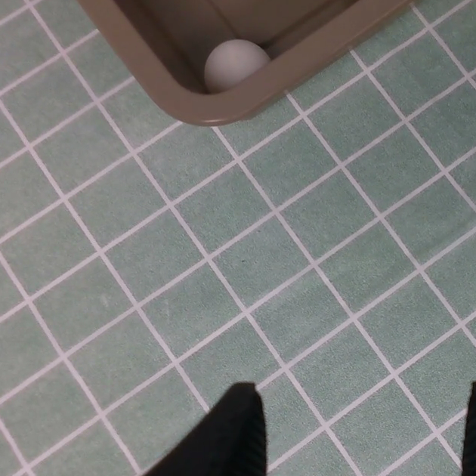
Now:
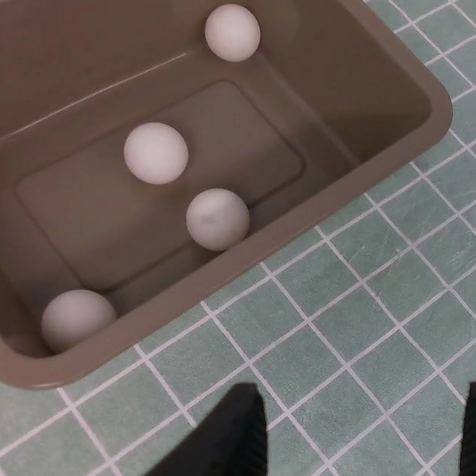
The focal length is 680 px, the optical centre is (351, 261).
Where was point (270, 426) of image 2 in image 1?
[428, 183]
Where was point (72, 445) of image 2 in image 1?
[241, 195]
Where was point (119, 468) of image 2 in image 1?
[284, 217]
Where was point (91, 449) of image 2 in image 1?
[258, 199]
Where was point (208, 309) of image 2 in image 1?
[362, 64]
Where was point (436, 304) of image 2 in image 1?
out of view
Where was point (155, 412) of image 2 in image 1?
[314, 167]
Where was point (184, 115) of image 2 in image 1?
out of view
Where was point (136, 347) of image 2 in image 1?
[292, 101]
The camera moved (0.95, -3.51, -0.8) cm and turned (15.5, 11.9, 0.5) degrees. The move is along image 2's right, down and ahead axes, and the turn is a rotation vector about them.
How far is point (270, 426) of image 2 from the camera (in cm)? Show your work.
In image 1: (428, 183)
Lens distortion: small
Without the rotation = (428, 183) rotated by (-15.5, -11.9, -0.5) degrees = (286, 369)
Shift in y = 369 - 426 = -57 px
Pixels from centre = 369 - 261 = 108 px
Depth = (focal length · move down - pixels from centre · move ahead) / shift = (680 · (-3.51) - 108 · (-0.8)) / (-57) = (-2386.8 - (-86.4)) / (-57) = -2300.4 / (-57) = 40.4 cm
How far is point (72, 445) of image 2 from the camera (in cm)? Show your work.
In image 1: (241, 195)
Lens distortion: small
Without the rotation = (241, 195) rotated by (-15.5, -11.9, -0.5) degrees = (86, 384)
Shift in y = 384 - 445 = -61 px
Pixels from centre = 384 - 261 = 123 px
Depth = (focal length · move down - pixels from centre · move ahead) / shift = (680 · (-3.51) - 123 · (-0.8)) / (-61) = (-2386.8 - (-98.4)) / (-61) = -2288.4 / (-61) = 37.5 cm
